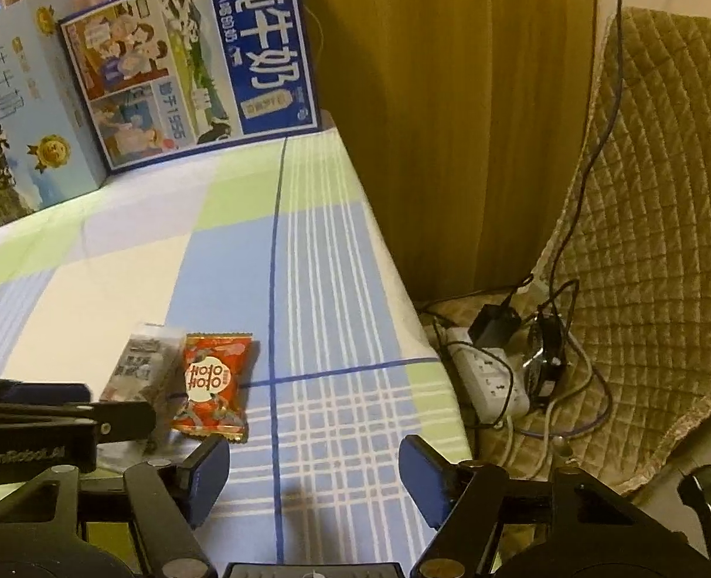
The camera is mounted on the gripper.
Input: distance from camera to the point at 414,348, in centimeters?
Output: 24.8 centimeters
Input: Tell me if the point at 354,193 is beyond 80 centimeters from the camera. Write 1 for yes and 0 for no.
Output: 0
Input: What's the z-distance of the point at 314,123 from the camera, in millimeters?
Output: 497 millimeters
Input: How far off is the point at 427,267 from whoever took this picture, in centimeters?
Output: 81.2 centimeters
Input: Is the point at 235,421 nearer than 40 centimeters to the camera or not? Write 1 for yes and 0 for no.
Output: 1
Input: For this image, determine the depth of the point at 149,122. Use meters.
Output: 0.466 meters
